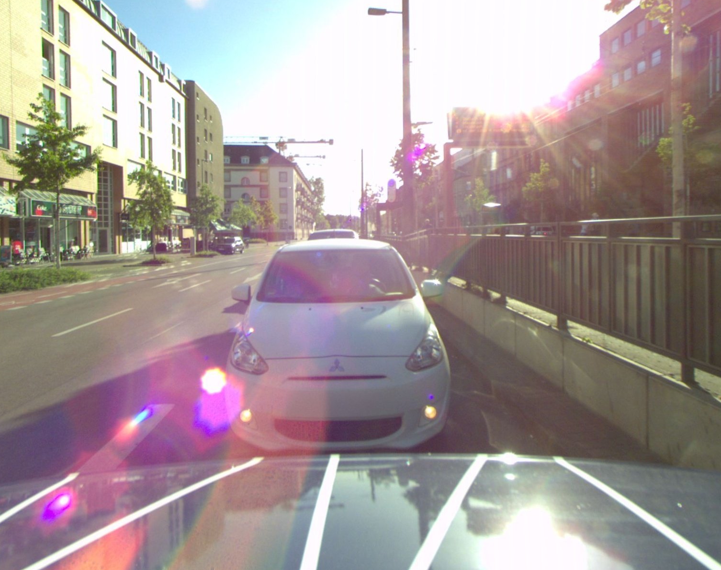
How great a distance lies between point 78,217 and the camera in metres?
27.0

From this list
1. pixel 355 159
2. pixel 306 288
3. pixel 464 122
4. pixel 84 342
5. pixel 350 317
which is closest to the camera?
pixel 350 317

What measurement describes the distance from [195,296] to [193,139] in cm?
4315

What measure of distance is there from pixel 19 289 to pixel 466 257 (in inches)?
600

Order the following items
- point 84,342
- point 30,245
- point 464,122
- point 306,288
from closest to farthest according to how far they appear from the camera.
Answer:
point 306,288 < point 84,342 < point 464,122 < point 30,245

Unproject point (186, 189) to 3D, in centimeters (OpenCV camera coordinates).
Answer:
(-2045, -1129, 4906)

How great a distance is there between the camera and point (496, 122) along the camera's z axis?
27.3 ft

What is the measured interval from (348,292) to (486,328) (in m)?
1.78

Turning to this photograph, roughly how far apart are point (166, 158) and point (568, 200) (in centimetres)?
4359

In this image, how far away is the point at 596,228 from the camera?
21.3 meters

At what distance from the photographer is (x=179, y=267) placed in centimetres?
2517

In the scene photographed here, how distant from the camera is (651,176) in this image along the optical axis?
43309 mm

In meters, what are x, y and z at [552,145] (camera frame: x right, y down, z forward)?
(23.97, -17.64, 54.53)

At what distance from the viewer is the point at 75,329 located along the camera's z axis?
819 cm

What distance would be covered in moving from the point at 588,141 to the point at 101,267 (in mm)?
49859

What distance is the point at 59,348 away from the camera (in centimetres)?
683

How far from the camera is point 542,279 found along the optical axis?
4.40 m

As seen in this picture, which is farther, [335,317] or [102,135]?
[102,135]

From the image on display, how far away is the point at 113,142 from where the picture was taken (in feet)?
115

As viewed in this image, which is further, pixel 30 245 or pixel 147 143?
pixel 147 143

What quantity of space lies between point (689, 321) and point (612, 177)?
159ft

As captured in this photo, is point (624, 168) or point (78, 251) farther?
point (624, 168)

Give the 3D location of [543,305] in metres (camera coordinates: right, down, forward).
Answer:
(1.76, 0.17, 4.37)
